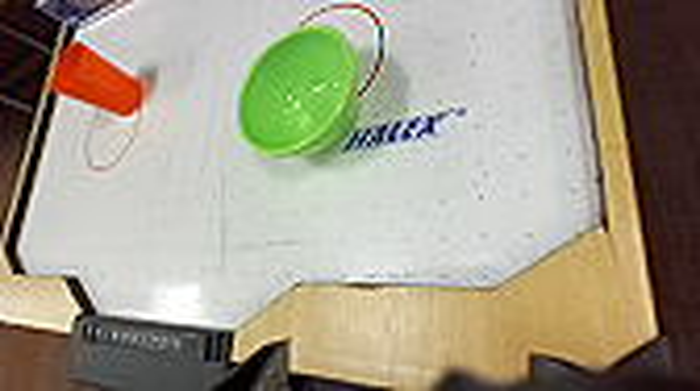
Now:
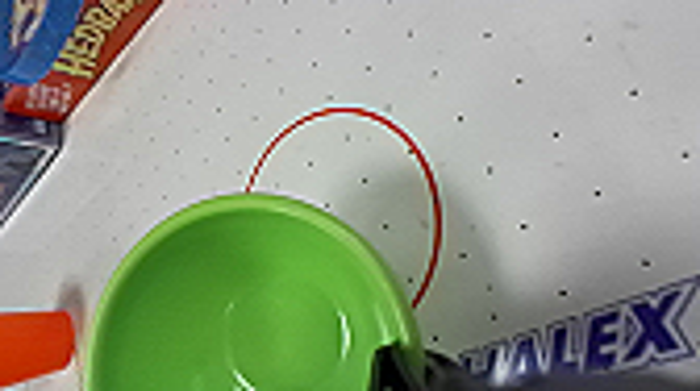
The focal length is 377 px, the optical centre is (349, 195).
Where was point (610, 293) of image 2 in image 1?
[421, 112]
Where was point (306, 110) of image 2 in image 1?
[339, 2]
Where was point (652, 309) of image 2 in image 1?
[433, 118]
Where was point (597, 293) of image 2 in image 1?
[418, 110]
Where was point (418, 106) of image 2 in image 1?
[392, 16]
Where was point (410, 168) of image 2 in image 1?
[374, 44]
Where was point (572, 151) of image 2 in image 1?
[439, 53]
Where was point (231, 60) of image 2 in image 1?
out of view
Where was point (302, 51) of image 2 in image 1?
out of view
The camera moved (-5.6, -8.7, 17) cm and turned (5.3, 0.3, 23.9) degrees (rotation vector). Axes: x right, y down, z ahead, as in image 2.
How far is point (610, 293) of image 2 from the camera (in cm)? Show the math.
Match in image 1: (421, 112)
Lens distortion: small
With the camera's turn undone = (421, 112) rotated by (-5.3, -0.3, -23.9) degrees = (386, 126)
Parallax in x = 386 - 610 = -224 px
Pixels from centre = 386 - 349 = 37 px
Depth = (focal length * move right - pixels from centre * move ahead) / parallax = (377 * (-5.6) - 37 * 17) / (-224) = (-2111.2 - 629) / (-224) = -2740.2 / (-224) = 12.2 cm
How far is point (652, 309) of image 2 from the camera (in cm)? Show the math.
Match in image 1: (433, 118)
Lens distortion: small
With the camera's turn undone = (433, 118) rotated by (-5.3, -0.3, -23.9) degrees = (399, 127)
Parallax in x = 399 - 652 = -253 px
Pixels from centre = 399 - 349 = 50 px
Depth = (focal length * move right - pixels from centre * move ahead) / parallax = (377 * (-5.6) - 50 * 17) / (-253) = (-2111.2 - 850) / (-253) = -2961.2 / (-253) = 11.7 cm
